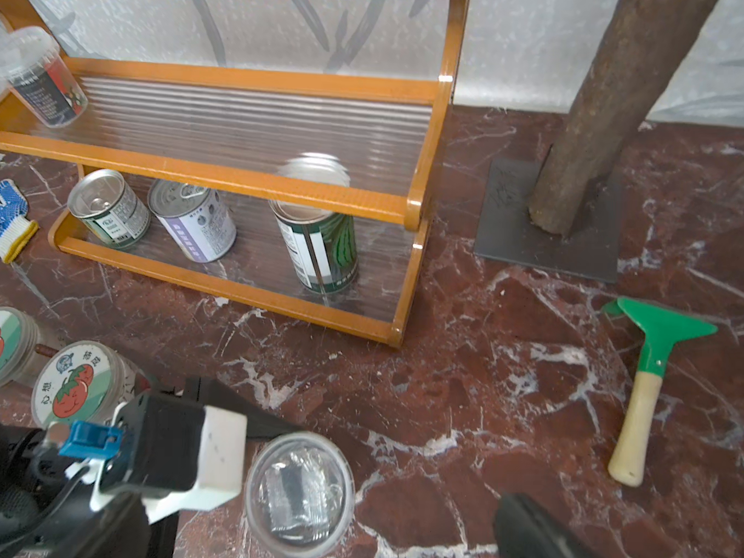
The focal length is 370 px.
Does the purple-labelled can seen at (190, 210) appear on the left or right relative to the tool tip?
=> left
How far forward must the end effector still travel before its fingertips come level with the purple-labelled can seen at (190, 210)?
=> 13.2 in
How far must I push the gripper forward so the fingertips line up with the green-labelled can seen at (318, 233)?
=> 10.1 in
